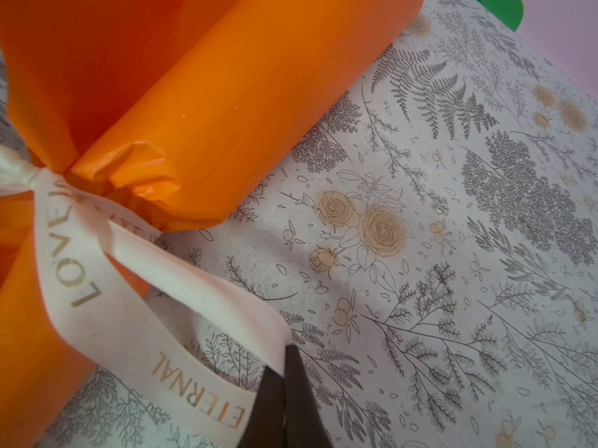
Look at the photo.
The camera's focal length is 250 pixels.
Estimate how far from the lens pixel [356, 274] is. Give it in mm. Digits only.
188
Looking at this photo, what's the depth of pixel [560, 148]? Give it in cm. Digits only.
29.1
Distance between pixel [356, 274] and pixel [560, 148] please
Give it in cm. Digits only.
28.9
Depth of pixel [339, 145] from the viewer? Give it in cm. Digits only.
21.4
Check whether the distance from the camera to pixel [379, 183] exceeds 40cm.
No
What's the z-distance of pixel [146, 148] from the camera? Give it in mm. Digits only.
99
